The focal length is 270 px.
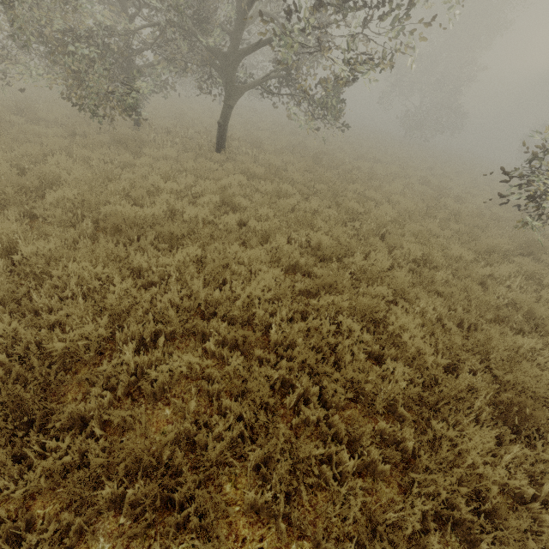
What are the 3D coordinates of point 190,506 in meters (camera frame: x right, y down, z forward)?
(-0.77, 2.12, 2.51)

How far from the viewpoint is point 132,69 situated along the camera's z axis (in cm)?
1082

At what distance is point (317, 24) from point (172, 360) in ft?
27.4

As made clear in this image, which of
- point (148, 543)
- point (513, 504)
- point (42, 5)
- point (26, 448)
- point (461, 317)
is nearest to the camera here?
point (148, 543)

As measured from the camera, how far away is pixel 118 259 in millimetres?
4180

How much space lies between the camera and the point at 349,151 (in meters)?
18.6

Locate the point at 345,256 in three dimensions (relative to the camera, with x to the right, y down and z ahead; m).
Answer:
(1.70, -0.44, 6.61)

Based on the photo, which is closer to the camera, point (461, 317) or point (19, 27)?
point (461, 317)

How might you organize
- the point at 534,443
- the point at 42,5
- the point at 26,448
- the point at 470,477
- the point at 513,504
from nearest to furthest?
the point at 26,448, the point at 470,477, the point at 513,504, the point at 534,443, the point at 42,5

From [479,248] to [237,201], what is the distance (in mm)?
7033

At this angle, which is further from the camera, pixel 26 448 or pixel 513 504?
pixel 513 504

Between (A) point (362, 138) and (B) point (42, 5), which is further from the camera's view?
(A) point (362, 138)

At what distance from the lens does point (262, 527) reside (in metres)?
2.49

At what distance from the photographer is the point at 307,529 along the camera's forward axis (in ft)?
7.63

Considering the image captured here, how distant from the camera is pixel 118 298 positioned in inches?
149

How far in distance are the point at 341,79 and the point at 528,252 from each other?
811cm

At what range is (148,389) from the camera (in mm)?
3035

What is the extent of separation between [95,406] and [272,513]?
6.52 feet

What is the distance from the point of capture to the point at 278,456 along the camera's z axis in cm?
252

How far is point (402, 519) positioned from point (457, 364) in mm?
2644

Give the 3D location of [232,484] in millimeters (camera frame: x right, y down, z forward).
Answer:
(-411, 2070, 2709)

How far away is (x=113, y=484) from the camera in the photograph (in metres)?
2.34
